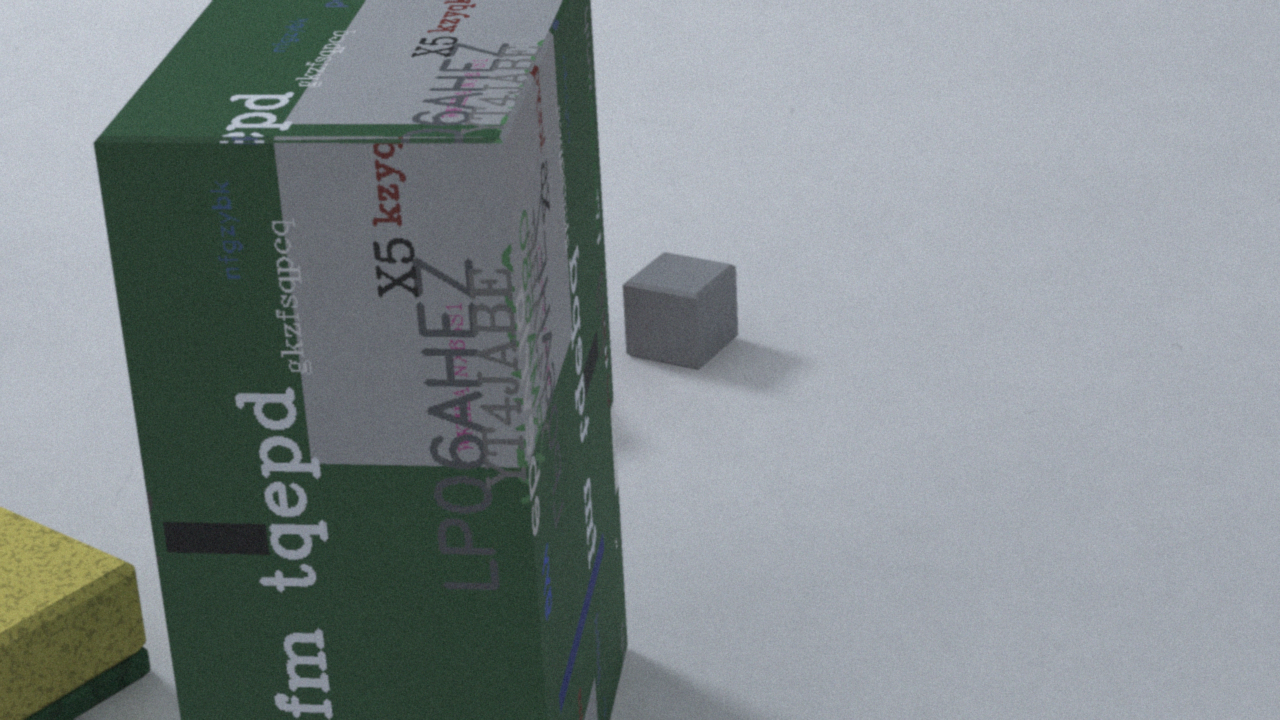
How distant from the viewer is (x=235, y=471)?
0.435 meters

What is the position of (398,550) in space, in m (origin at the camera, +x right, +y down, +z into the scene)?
(-0.041, 0.032, 0.438)

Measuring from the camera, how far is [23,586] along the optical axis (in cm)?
53.4

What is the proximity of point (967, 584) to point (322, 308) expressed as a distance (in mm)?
204

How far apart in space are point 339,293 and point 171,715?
15.6 centimetres

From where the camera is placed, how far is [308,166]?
408mm

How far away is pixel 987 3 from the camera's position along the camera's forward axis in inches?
36.22

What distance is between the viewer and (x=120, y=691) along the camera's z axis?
0.547 m

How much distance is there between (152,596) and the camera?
581mm

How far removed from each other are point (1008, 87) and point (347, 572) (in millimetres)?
455

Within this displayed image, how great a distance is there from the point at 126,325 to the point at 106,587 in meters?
0.125

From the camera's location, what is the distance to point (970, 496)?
1.984ft

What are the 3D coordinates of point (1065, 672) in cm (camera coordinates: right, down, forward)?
(8.9, 6.5, 53.7)

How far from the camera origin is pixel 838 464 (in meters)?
0.621

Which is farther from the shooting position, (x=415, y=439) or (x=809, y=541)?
(x=809, y=541)

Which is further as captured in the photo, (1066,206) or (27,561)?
(1066,206)

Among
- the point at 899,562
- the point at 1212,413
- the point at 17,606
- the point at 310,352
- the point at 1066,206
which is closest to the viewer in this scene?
the point at 310,352
